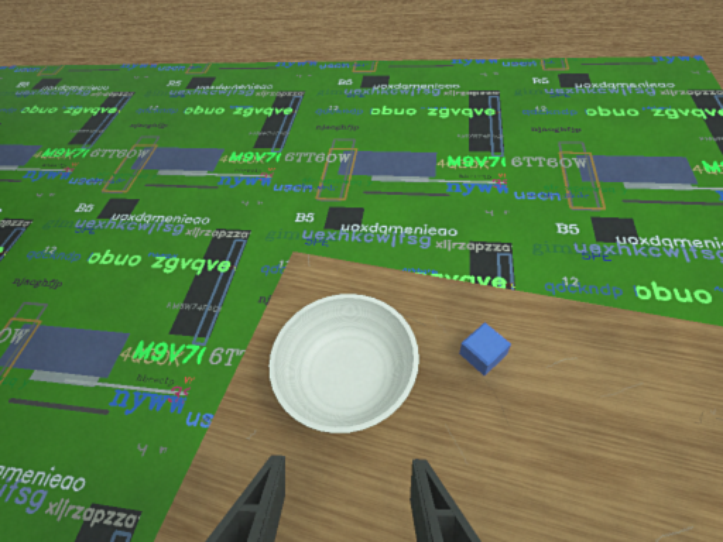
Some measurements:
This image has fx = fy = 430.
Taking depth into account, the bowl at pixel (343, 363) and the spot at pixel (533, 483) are 128 millimeters apart.
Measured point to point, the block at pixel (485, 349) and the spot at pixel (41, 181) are 457 millimeters apart.
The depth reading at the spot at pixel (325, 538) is 230 millimeters.
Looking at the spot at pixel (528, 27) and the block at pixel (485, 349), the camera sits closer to the block at pixel (485, 349).
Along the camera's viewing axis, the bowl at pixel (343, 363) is 285 millimeters out.
